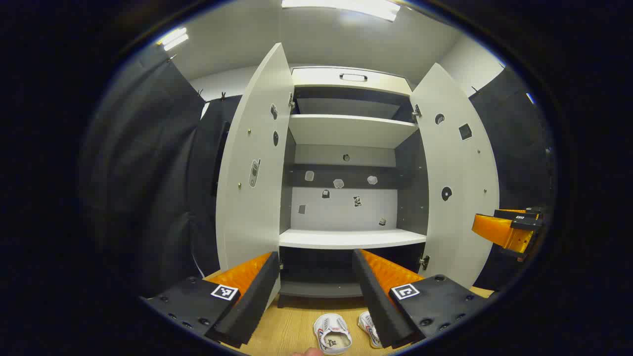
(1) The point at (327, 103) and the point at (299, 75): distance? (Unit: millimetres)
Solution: approximately 195 mm
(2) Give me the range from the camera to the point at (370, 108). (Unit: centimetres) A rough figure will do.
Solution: approximately 63 cm
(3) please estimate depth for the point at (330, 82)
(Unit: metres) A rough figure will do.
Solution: approximately 0.51 m
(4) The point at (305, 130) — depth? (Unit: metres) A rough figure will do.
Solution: approximately 0.62 m
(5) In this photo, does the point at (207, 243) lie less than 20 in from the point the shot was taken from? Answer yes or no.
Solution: no
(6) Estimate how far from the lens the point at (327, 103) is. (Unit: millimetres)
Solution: approximately 644 mm
